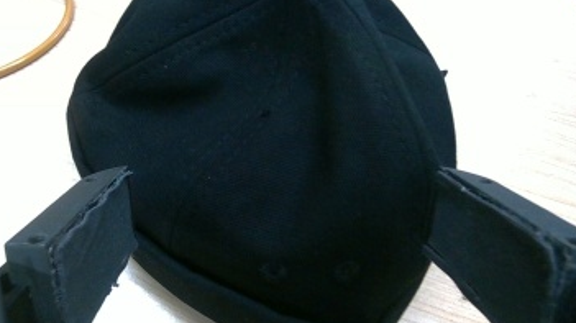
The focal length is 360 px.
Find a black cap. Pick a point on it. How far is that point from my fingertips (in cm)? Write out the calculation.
Where the fingertips would meet: pixel (277, 181), depth ≈ 11.2 cm
Black cap: pixel (260, 94), depth ≈ 12.6 cm
Forward = object depth - fingertip depth = 12.6 - 11.2 = 1.4 cm
Right of the fingertips ≈ -0.5 cm
Down from the fingertips ≈ -3.0 cm
Distance = sqrt(forward^2 + right^2 + down^2) = sqrt(1.4^2 + (-0.5)^2 + (-3.0)^2) = 3.3 cm
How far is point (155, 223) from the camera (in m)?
0.130
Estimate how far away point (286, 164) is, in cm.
11.6
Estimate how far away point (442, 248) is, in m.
0.089
